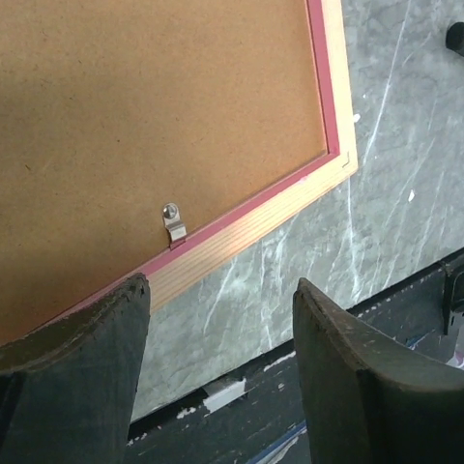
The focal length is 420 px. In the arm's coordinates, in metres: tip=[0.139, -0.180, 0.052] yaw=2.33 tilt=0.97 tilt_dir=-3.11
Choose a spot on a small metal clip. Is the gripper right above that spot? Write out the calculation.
Small metal clip: pixel (175, 227)
Going straight down, the gripper lands at: (175, 266)
Error right in the image: about 0.005 m
Error up in the image: about 0.015 m
Image right, in the arm's axes = (cos(yaw), sin(yaw)) = (cos(2.33), sin(2.33)) = (-0.688, 0.725)
Image up, in the arm's axes = (-sin(yaw), cos(yaw)) = (-0.725, -0.688)
Move = error right * image right + error up * image up = 0.005 * (-0.688, 0.725) + 0.015 * (-0.725, -0.688) = (-0.014, -0.007) m
Goal = tip + move = (0.139, -0.180) + (-0.014, -0.007) = (0.125, -0.187) m
Distance to move = sqrt((-0.014)^2 + (-0.007)^2) = 0.016 m
Lined up (within 0.02 m)? 0.016 < 0.02, so yes
